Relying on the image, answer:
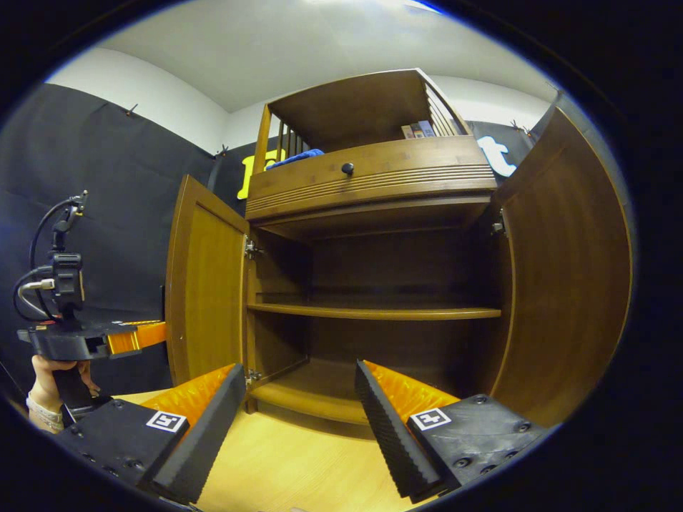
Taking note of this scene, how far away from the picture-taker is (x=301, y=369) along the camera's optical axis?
0.683 m

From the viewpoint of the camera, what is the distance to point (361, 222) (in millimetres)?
534

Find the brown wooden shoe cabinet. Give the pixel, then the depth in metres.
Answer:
(367,185), 0.428 metres

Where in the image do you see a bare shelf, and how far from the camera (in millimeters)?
[375,312], 411 millimeters

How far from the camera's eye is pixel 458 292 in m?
0.638

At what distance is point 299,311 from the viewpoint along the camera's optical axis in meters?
0.440

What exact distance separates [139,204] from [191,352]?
2.731 feet

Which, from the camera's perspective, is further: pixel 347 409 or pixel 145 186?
pixel 145 186

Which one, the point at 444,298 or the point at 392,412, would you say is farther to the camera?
the point at 444,298

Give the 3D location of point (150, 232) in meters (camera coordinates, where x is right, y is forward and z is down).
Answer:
(-0.810, 0.724, -0.124)

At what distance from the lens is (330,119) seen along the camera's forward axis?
75.2cm

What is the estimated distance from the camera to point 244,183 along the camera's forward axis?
1.057 meters

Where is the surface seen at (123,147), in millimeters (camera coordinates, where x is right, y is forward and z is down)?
(-890, 520, -560)

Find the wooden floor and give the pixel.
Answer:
[282, 464]

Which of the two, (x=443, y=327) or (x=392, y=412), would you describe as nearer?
(x=392, y=412)

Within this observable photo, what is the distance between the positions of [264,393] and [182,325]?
0.343 metres

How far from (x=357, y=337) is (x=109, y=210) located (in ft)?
3.609

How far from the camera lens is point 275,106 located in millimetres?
664

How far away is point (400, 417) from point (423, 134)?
785 mm

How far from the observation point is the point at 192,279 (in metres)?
0.330
